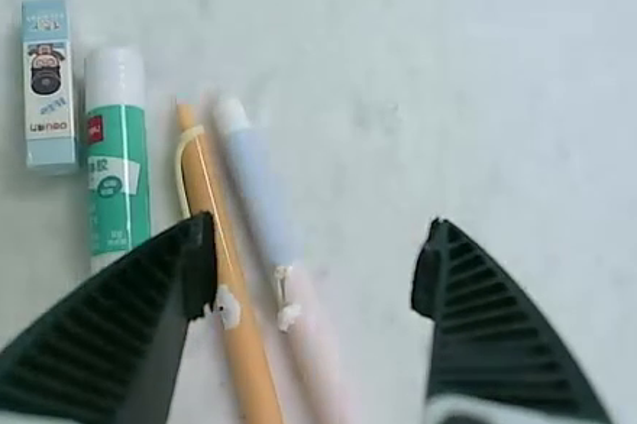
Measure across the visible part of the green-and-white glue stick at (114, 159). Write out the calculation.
True span ≈ 2.0 cm
Edge pixels: (87, 160), (147, 158)
Apparent span = sqrt((147 - 87)^2 + (160 - 158)^2) = 60 px
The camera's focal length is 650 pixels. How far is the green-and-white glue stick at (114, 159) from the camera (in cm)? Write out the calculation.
Depth = focal length * true span / apparent span = 650 * 2.0 / 60 = 21.7 cm
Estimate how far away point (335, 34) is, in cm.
26.5
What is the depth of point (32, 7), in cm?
24.5
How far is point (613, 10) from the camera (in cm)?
27.8
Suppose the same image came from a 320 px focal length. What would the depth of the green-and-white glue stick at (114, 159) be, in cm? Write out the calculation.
Depth = focal length * true span / apparent span = 320 * 2.0 / 60 = 10.7 cm
